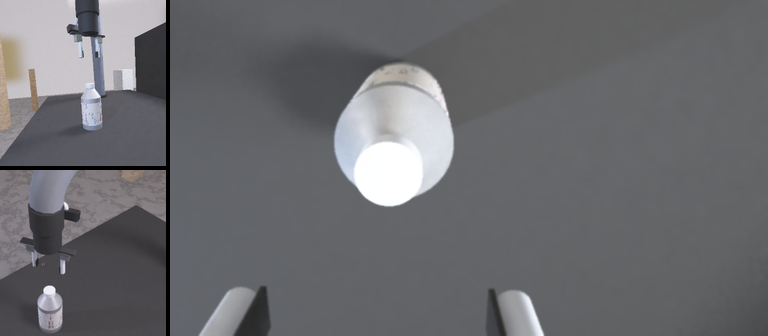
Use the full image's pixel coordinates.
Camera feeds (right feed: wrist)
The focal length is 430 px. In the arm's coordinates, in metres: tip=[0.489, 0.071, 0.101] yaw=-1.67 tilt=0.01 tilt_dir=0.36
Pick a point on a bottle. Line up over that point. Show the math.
Bottle: pixel (394, 135)
Going straight down, the gripper lands at: (394, 184)
Error right in the picture: about -0.001 m
Error up in the picture: about 0.019 m
Picture right, in the arm's axes = (cos(yaw), sin(yaw)) = (cos(-1.67), sin(-1.67)) = (-0.099, -0.995)
Picture up, in the arm's axes = (-sin(yaw), cos(yaw)) = (0.995, -0.099)
Move = error right * picture right + error up * picture up = -0.001 * (-0.099, -0.995) + 0.019 * (0.995, -0.099) = (0.019, -0.001) m
New position = tip + move = (0.489, 0.071) + (0.019, -0.001) = (0.508, 0.070) m
Length of the move = sqrt(0.019^2 + (-0.001)^2) = 0.019 m
Lined up before the move (within 0.02 m)? 0.019 < 0.02, so yes
